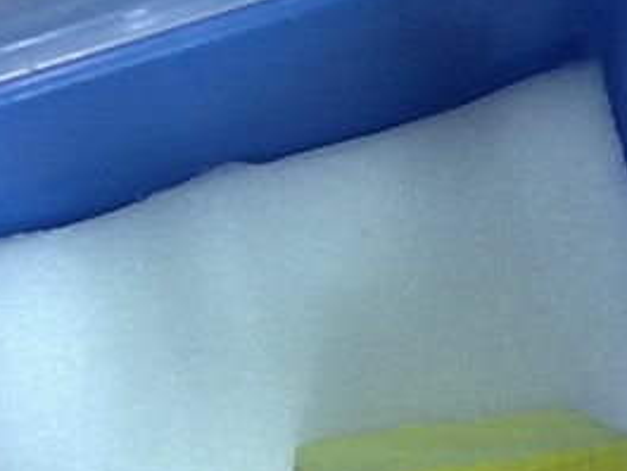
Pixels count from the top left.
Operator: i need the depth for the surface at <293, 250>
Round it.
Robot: 10 inches
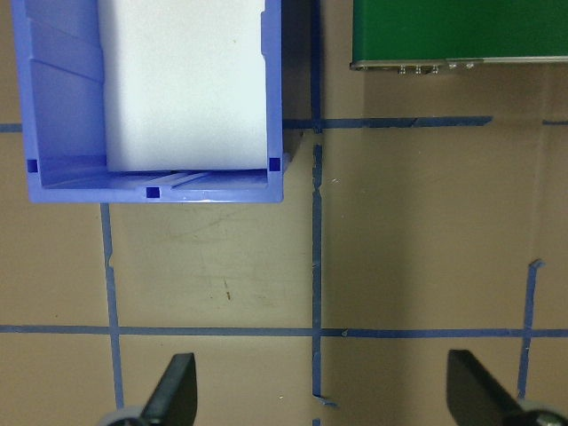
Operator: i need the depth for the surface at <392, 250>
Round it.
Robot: 18 inches
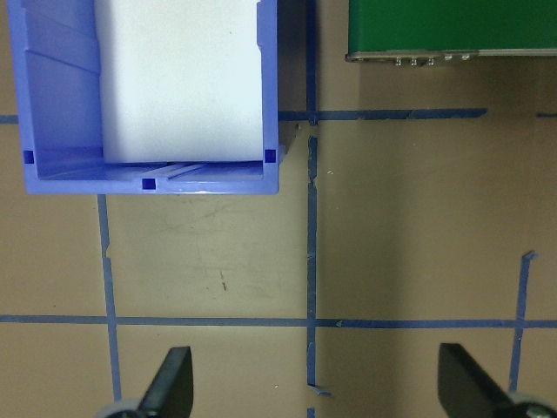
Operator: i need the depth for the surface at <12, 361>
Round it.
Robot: 20 inches
